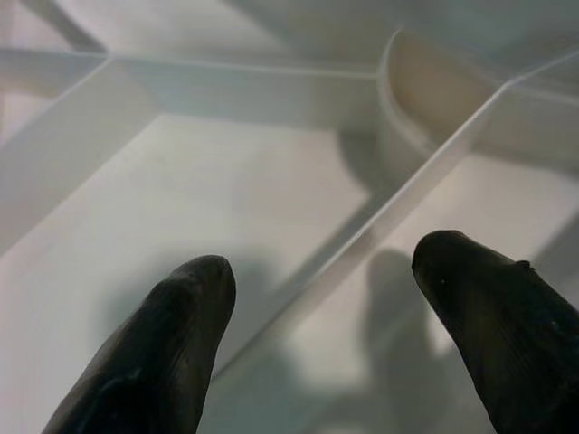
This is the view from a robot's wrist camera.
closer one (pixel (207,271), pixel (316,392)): pixel (207,271)
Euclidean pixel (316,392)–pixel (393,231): 0.06m
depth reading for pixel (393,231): 0.13m
